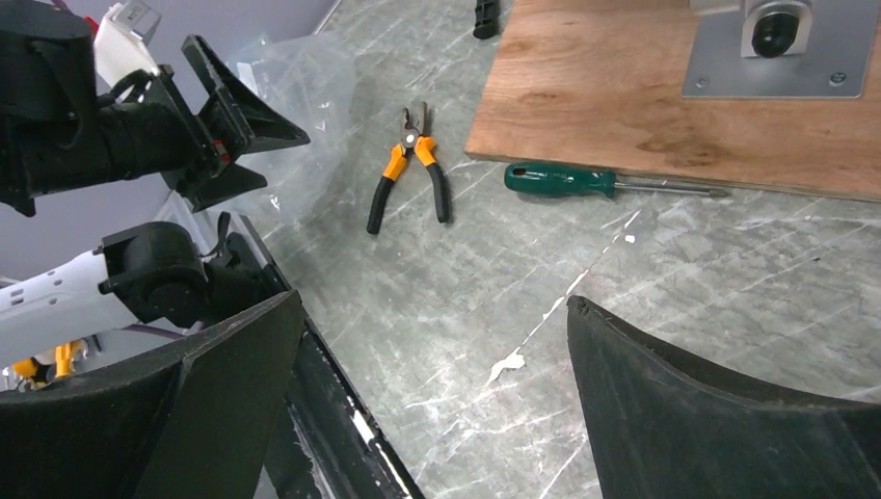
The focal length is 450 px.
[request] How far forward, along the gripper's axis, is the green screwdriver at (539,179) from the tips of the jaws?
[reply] 189 mm
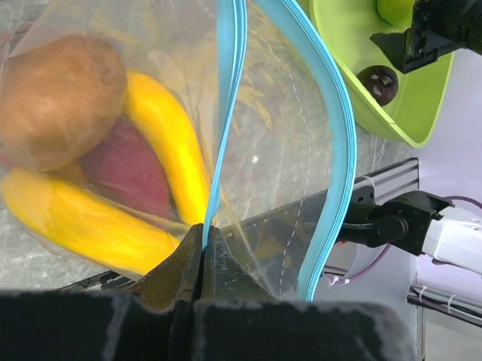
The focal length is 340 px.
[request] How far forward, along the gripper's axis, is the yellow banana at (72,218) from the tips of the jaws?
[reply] 39 mm
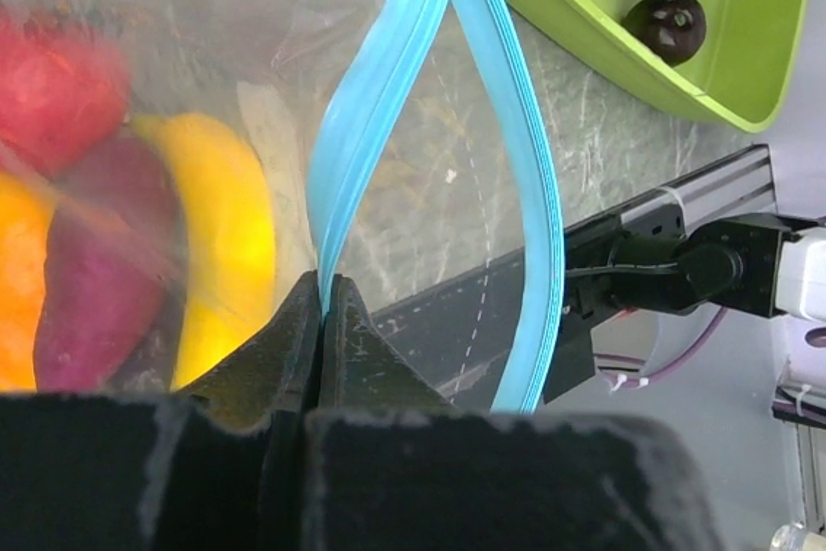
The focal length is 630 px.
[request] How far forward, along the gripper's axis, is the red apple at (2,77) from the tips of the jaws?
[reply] 131 mm
